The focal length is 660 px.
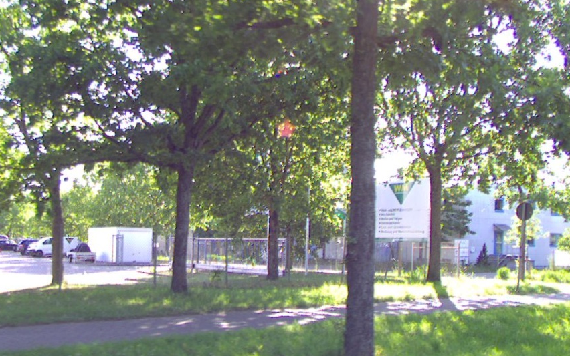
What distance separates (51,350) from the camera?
709 cm

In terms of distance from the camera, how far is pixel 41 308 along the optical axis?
35.0 ft

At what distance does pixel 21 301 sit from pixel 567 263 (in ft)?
134

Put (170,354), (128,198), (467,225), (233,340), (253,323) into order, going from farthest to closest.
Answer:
(467,225)
(128,198)
(253,323)
(233,340)
(170,354)

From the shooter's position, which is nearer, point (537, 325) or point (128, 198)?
point (537, 325)

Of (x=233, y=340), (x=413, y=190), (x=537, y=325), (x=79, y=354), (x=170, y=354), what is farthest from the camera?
(x=413, y=190)

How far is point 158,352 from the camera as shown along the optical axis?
24.6 ft

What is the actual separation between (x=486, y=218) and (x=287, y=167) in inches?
1424

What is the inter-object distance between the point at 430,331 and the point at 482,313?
355 centimetres

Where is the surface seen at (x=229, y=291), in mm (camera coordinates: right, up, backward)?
(-1406, -2781, -16849)

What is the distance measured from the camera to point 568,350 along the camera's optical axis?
935 centimetres

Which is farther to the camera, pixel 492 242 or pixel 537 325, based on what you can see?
pixel 492 242

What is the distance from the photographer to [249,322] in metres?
11.4

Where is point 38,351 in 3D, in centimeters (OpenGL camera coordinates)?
(-268, -182, -682)

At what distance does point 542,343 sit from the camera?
1087 centimetres

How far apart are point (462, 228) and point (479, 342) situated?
50.2 meters

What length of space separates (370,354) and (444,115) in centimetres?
1709

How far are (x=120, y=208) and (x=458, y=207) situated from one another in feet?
89.5

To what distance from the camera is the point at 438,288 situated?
20.7 meters

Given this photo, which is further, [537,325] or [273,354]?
[537,325]

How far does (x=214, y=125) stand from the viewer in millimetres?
15973

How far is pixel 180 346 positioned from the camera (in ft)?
26.4

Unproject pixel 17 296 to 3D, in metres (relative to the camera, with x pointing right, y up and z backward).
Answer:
(-5.65, -2.39, -13.25)
